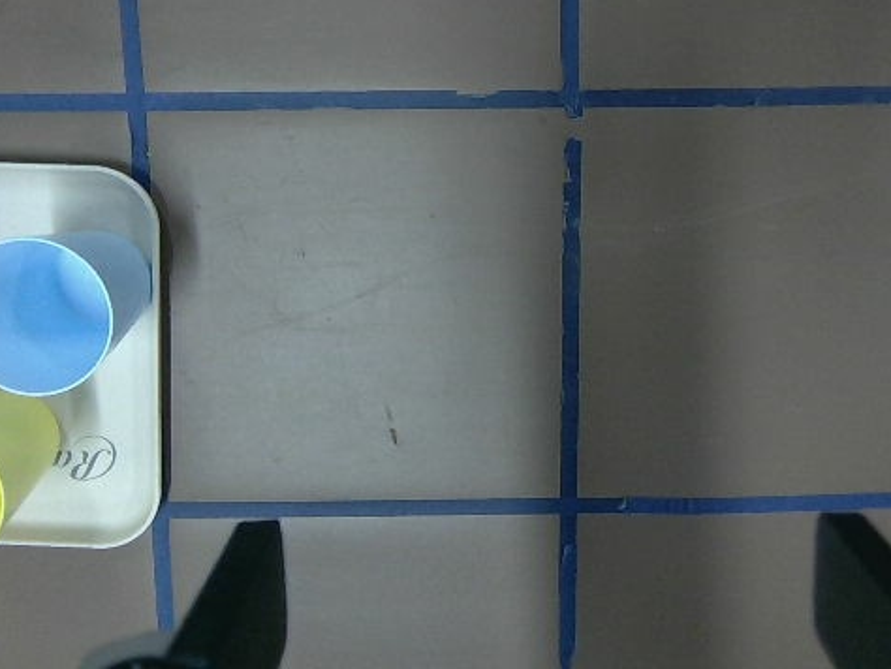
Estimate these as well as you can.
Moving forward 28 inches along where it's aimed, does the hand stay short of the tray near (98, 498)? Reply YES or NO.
NO.
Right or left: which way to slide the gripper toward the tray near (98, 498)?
Left.
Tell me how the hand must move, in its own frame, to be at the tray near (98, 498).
9.3 inches to the left, 5.6 inches down and 13.0 inches forward.
